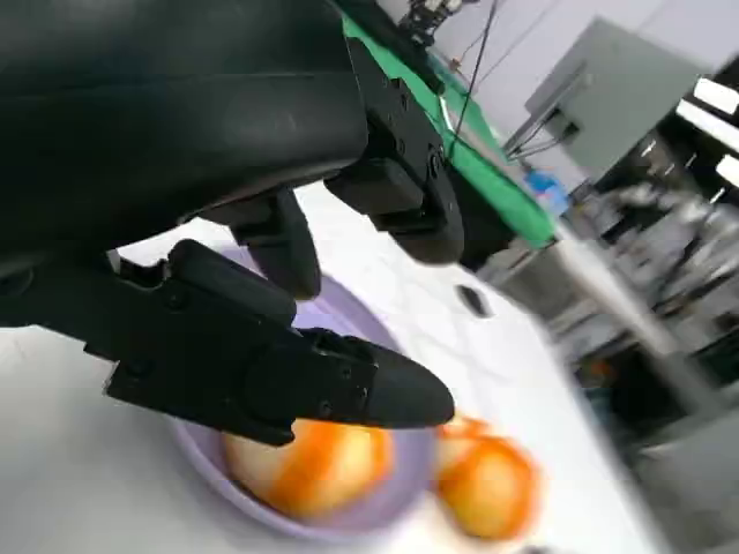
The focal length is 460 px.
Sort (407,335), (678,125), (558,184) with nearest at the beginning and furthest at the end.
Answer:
(407,335), (558,184), (678,125)

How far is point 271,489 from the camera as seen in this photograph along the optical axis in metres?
0.211

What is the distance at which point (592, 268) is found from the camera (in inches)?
44.52

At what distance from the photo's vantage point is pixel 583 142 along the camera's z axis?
1216mm

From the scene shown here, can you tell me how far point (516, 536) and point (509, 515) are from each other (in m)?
0.016

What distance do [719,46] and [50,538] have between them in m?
2.484

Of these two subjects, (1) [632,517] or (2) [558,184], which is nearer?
(1) [632,517]

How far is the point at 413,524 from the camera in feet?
0.921

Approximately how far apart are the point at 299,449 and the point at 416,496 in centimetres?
9.1

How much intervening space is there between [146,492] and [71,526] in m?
0.031

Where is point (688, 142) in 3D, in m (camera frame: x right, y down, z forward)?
(2.396, -1.049, 3.442)

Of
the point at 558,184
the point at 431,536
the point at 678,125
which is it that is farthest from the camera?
the point at 678,125

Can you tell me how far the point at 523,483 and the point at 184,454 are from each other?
8.30 inches

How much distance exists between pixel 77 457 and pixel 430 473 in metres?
0.187

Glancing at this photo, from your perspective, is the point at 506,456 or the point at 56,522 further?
the point at 506,456

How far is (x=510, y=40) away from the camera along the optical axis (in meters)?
1.812

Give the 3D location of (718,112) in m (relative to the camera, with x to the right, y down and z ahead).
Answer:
(2.529, -1.233, 3.313)

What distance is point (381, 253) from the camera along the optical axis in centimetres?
53.7

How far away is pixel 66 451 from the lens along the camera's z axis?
19.1 centimetres

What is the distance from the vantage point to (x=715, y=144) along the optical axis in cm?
341.9

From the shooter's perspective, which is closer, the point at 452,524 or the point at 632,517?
the point at 452,524

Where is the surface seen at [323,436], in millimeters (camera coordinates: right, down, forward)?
(-25, 75, 216)

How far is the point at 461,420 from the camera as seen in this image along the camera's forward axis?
337 mm
